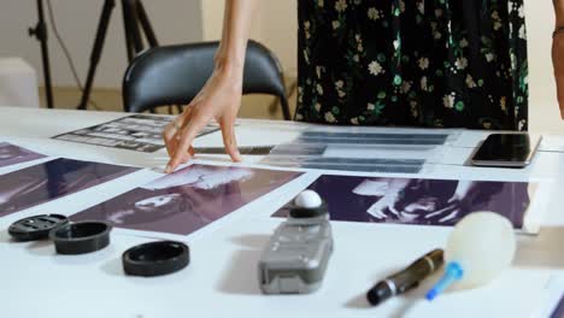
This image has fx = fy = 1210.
What's the overall length of the round black lid near (156, 258)? In m, please.
Answer:
0.07 m
Depth estimate for the grey plastic device, please. In m, please.
Answer:
1.24 m
Jaw opening for the black marker pen near (406, 277)? In m, please.
Answer:
0.02 m
I need the width of the grey plastic device. In m, please.
Answer:
0.07 m
what is distance between the round black lid near (156, 258) and the grey plastic device near (298, 253)
In m, please.
Answer:
0.19 m
